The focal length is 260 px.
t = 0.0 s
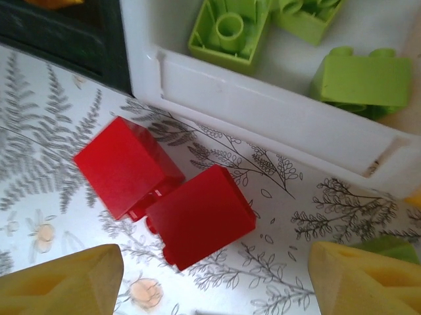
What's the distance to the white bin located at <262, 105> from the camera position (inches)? approx. 3.9 in
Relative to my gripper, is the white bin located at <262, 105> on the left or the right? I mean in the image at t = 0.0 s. right
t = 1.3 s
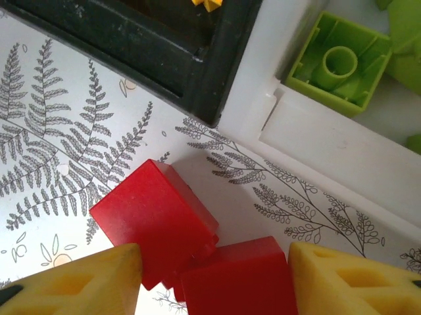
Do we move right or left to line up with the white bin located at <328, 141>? right
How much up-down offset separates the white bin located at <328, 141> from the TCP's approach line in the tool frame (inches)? 1.6 in up
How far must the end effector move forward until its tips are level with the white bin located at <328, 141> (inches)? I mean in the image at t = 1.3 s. approx. 0.3 in
